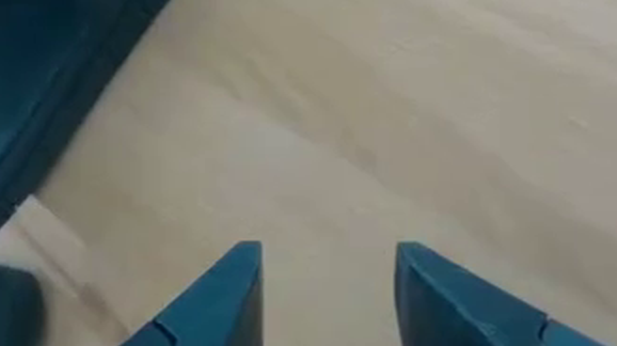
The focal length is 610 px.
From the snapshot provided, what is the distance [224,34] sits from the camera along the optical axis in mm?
231

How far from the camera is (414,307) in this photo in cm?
9.6

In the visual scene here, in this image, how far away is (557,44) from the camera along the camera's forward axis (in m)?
0.182

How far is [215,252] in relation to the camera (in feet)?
0.684

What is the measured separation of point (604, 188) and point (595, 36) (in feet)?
0.148

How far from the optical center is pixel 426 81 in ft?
0.639

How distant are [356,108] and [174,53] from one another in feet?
0.270

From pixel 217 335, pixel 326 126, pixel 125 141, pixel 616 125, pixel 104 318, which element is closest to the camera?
pixel 217 335

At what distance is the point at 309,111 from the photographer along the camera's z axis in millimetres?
208

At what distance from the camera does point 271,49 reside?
0.221 m

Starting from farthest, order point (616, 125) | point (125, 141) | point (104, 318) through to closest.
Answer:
point (104, 318)
point (125, 141)
point (616, 125)

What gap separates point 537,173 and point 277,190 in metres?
0.081

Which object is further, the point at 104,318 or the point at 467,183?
the point at 104,318

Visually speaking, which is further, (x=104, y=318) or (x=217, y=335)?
(x=104, y=318)

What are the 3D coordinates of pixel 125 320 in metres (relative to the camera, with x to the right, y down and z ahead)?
(-0.119, 0.095, 0.390)

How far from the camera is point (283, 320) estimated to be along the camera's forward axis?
0.633ft

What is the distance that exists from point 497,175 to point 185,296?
12.3 centimetres

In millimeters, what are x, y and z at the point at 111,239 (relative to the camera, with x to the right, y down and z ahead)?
(-74, 25, 226)

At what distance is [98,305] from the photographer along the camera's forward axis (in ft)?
1.316

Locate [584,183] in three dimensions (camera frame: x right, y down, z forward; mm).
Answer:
(75, 3, 169)

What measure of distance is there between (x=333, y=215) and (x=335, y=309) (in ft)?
0.096

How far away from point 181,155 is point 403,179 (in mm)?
84

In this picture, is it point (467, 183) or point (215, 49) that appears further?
point (215, 49)
